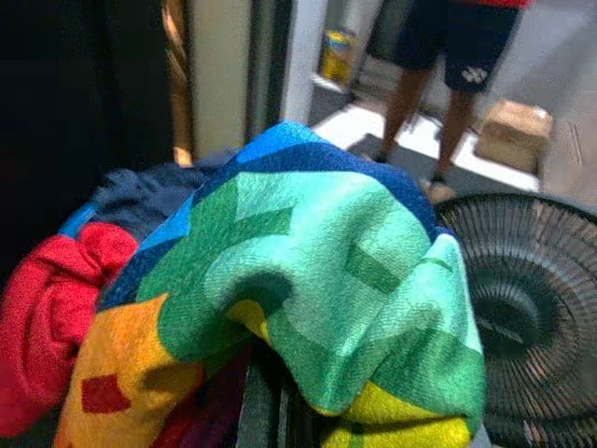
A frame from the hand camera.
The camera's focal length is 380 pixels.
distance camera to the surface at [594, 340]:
37 centimeters
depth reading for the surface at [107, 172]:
49 centimeters
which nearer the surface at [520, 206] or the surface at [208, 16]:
The surface at [520, 206]
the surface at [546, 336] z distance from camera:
40 centimeters
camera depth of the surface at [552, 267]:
38 centimeters
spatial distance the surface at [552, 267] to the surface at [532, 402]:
15 centimeters
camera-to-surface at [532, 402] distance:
40 centimeters
